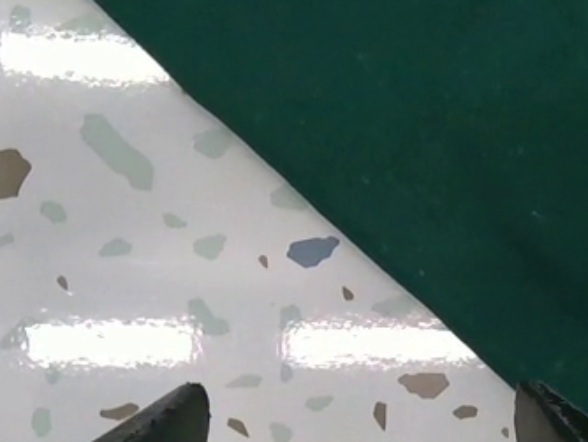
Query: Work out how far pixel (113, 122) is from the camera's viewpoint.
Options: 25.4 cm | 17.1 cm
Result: 25.4 cm
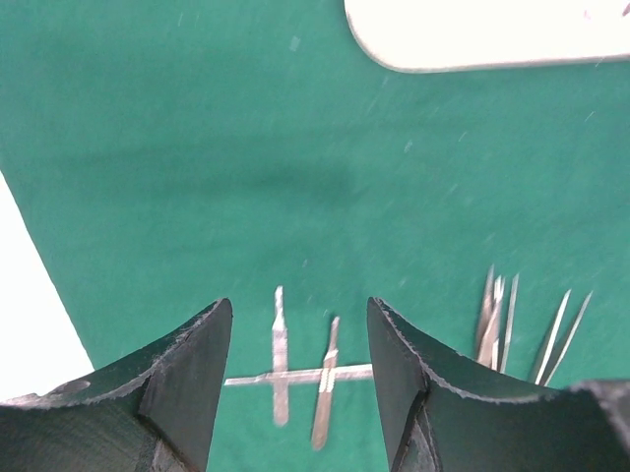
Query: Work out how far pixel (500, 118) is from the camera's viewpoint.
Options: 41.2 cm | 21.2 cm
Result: 21.2 cm
